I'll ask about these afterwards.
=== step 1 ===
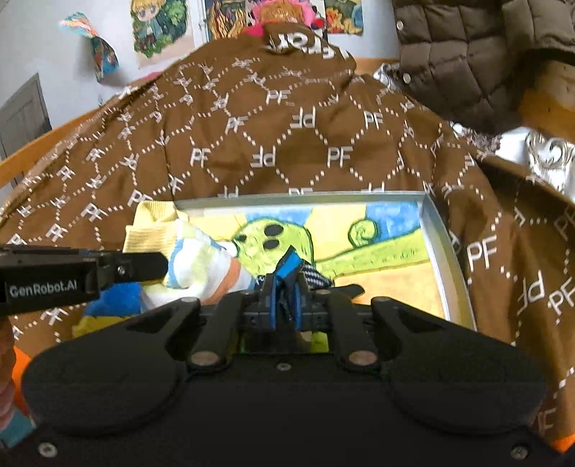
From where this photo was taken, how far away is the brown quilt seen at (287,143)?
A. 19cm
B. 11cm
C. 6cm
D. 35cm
D
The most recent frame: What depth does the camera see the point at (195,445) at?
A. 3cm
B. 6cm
A
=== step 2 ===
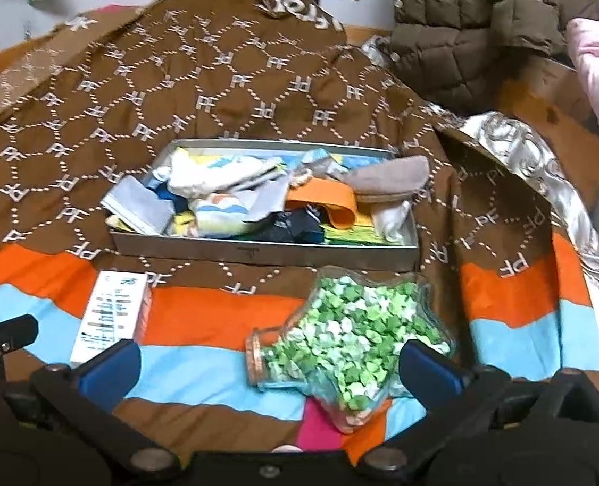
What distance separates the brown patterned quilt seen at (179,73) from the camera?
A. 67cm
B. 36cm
A
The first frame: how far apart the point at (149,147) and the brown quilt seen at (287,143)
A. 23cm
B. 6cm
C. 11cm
A
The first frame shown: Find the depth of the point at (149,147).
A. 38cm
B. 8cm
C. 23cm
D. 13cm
A
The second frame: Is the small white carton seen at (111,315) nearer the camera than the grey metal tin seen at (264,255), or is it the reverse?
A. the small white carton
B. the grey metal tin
A
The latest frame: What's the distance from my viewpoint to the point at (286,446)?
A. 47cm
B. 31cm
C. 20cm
B
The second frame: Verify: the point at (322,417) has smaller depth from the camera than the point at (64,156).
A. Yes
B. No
A
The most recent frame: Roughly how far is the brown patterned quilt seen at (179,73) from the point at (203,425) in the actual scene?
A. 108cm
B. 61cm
B
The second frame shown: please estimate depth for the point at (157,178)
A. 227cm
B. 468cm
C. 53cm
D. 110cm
C
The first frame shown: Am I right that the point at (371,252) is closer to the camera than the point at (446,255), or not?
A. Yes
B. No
B
